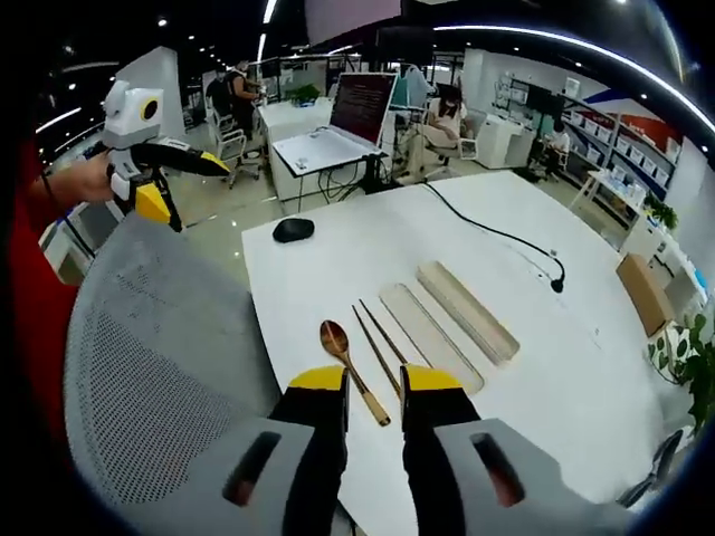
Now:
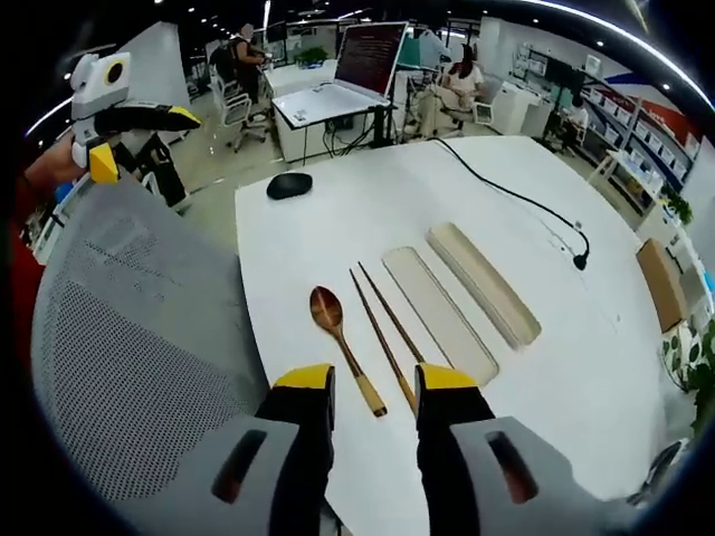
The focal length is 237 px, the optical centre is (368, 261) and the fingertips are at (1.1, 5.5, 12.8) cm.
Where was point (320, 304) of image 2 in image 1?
[328, 335]
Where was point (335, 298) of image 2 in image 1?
[341, 330]
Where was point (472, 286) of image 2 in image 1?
[456, 315]
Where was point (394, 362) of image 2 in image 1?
[394, 381]
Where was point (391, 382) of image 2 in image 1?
[392, 397]
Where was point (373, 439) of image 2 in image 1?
[380, 446]
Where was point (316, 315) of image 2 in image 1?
[326, 344]
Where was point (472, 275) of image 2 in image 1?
[456, 305]
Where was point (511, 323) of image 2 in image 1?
[492, 343]
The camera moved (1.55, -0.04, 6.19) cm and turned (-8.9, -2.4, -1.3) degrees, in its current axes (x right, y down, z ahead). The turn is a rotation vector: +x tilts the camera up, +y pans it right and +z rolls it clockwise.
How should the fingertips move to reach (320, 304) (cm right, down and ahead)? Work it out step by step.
Same point in image 1: (328, 335)
Lens distortion: small
Without the rotation = (328, 335) rotated by (8.9, 2.4, 1.3) degrees = (338, 295)
Shift in x = 338 − 320 = 18 px
Pixels from centre = 338 − 368 = -30 px
Depth = (focal length × move right − pixels from centre × move ahead) ÷ shift = (237 × 1.55 − (-30) × 6.19) ÷ 18 = (367.35 − (-185.7)) ÷ 18 = 553.05 ÷ 18 = 30.7 cm
Right of the camera ≈ -6.5 cm
Down from the camera ≈ 5.7 cm
Offset = (right, down, depth) − fingertips = (-6.5, 5.7, 30.7) − (1.1, 5.5, 12.8) = (-7.6, 0.2, 17.9) cm
Would the fingertips close on that exact spot? no
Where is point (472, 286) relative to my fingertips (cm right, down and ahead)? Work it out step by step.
Same point in image 1: (456, 315)
Lens distortion: small
Without the rotation = (456, 315) rotated by (8.9, 2.4, 1.3) degrees = (464, 280)
Shift in x = 464 − 472 = -8 px, too small to triangulate
Estimated depth ≈ 32.9 cm
Right of the camera ≈ 15.4 cm
Down from the camera ≈ 3.7 cm
Offset = (right, down, depth) − fingertips = (15.4, 3.7, 32.9) − (1.1, 5.5, 12.8) = (14.3, -1.8, 20.1) cm
Would the fingertips close on that exact spot? no
